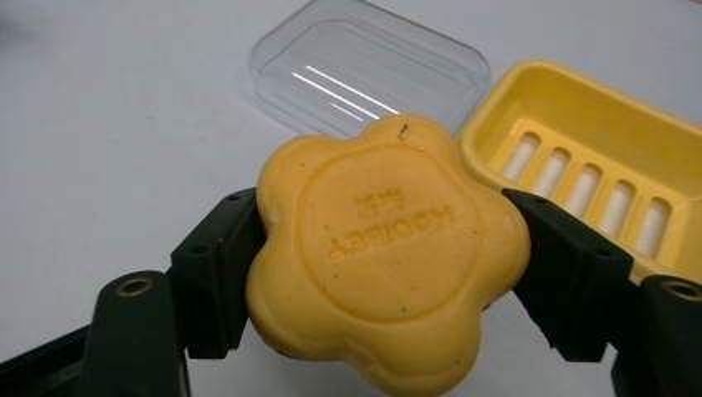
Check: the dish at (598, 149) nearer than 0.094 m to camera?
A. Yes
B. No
B
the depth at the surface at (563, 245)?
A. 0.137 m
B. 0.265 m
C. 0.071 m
C
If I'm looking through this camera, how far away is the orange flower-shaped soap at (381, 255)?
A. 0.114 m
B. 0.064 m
B
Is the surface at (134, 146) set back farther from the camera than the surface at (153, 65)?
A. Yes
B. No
B
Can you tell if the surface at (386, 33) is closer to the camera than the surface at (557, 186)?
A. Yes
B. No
B
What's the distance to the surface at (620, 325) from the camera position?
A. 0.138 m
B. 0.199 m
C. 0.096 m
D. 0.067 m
D
